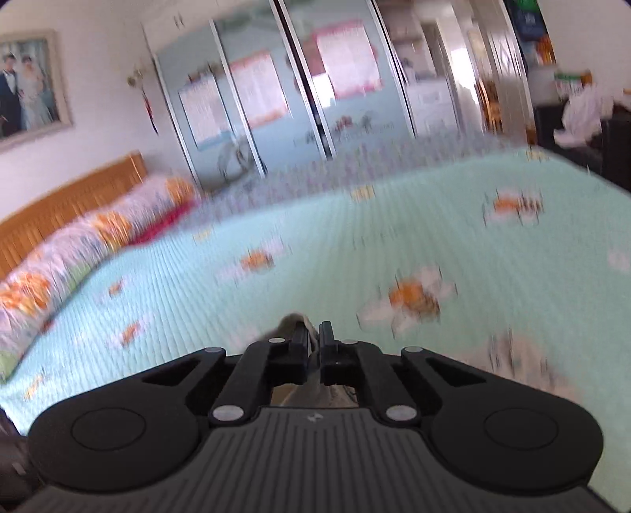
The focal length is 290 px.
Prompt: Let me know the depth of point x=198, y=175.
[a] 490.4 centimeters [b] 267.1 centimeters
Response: [b]

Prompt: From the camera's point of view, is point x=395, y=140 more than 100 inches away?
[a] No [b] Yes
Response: [a]

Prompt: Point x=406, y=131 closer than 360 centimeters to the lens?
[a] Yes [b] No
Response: [a]

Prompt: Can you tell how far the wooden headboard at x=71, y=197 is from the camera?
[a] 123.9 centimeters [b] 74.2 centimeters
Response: [a]

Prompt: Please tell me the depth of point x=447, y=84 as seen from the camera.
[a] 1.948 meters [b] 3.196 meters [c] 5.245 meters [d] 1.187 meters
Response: [a]

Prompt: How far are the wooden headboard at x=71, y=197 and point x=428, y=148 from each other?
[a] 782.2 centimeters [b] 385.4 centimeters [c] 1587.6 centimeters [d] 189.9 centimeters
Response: [d]

